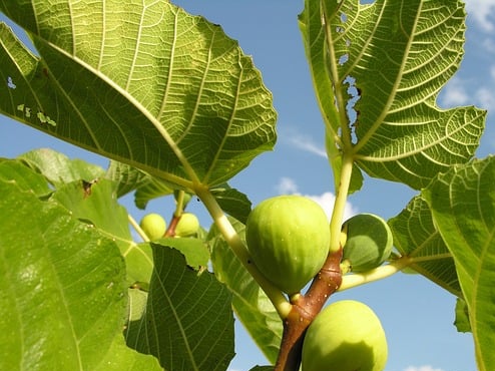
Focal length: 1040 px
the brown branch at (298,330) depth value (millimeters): 475
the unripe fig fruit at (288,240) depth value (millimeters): 467
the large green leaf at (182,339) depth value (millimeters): 540
